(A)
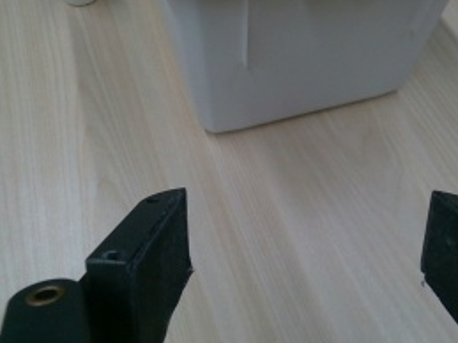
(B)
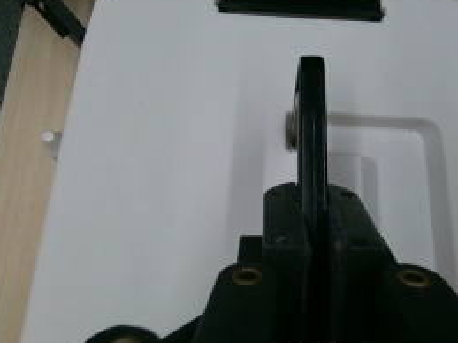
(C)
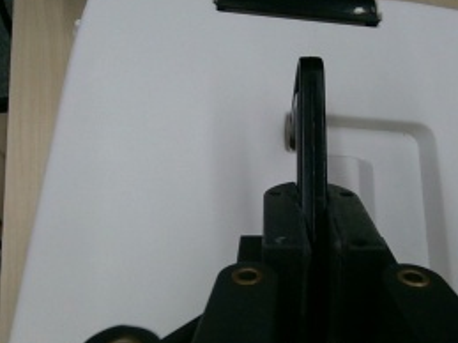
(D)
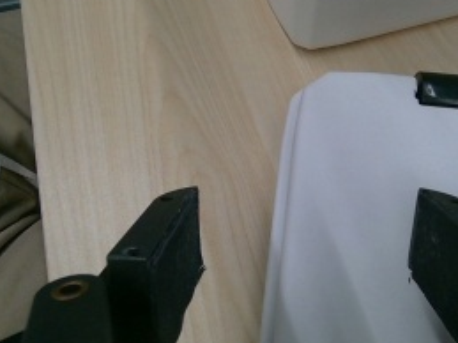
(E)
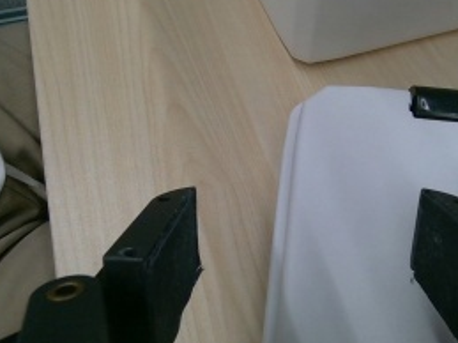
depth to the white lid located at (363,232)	14.6 centimetres.
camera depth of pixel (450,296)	7.9 centimetres.
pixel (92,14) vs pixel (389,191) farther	Pixel (92,14).
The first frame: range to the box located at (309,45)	20.8 centimetres.
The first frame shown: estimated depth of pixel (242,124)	25.2 centimetres.
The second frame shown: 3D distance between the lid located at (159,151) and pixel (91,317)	6.5 centimetres.
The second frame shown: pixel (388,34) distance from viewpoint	16.8 centimetres.
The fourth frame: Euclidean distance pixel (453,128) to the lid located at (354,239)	6.7 centimetres.
